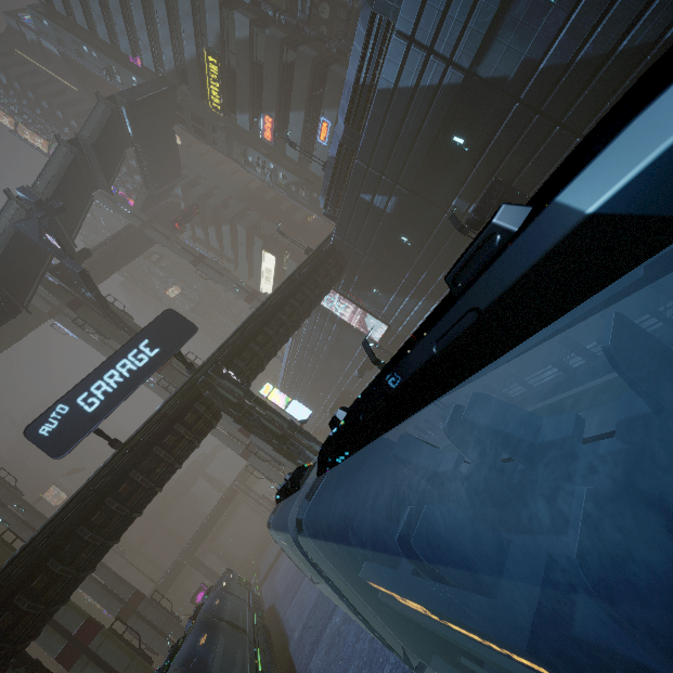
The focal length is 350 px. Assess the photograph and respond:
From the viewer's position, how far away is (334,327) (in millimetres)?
33620

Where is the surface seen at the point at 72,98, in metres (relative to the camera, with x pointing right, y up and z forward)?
(-41.60, 37.54, 54.41)

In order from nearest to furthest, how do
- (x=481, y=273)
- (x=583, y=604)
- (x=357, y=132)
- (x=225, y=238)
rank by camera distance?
(x=481, y=273)
(x=583, y=604)
(x=357, y=132)
(x=225, y=238)

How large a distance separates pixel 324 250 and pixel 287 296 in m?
5.87

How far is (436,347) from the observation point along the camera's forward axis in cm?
169

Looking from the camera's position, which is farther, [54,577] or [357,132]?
[357,132]

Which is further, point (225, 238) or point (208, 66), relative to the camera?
point (225, 238)

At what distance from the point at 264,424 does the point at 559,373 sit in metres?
14.0

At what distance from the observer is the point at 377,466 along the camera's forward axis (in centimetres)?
608

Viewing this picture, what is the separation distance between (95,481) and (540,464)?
61.1 ft

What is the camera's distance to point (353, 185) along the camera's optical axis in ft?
68.8

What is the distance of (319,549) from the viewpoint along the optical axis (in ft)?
17.4

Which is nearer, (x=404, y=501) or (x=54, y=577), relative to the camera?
(x=404, y=501)

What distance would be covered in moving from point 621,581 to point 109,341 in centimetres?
4619

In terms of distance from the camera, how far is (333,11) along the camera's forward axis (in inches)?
1026

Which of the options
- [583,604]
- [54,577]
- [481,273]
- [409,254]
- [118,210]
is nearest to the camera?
[481,273]

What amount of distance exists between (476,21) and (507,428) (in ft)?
53.8

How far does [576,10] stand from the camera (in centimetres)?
1147

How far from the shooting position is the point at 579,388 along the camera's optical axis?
3188mm

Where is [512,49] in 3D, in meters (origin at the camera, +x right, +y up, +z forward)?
(6.71, 10.99, 13.08)

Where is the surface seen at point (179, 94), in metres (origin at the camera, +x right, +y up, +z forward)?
(-17.98, 27.67, 39.47)

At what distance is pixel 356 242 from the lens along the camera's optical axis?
2426cm

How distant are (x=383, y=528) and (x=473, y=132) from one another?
17.3 m
